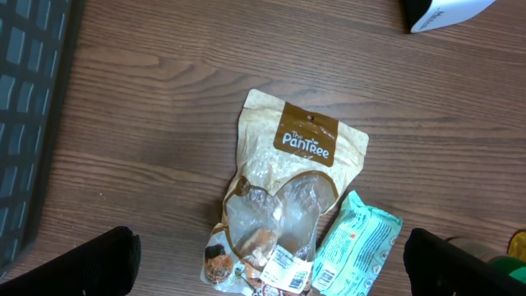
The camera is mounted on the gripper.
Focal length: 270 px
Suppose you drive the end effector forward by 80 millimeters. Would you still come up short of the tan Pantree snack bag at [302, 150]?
yes
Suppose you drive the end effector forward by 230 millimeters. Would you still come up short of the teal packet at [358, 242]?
no
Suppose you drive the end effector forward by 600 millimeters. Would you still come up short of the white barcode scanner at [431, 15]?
no
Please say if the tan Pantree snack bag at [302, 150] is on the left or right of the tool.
right
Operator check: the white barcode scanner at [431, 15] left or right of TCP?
right
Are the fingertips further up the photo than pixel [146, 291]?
yes
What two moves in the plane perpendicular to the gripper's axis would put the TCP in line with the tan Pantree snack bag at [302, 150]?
right: 41 millimeters, down: 55 millimeters
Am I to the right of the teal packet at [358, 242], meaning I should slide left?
no
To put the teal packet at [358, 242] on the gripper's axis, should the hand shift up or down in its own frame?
down
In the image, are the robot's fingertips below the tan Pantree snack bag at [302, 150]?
yes
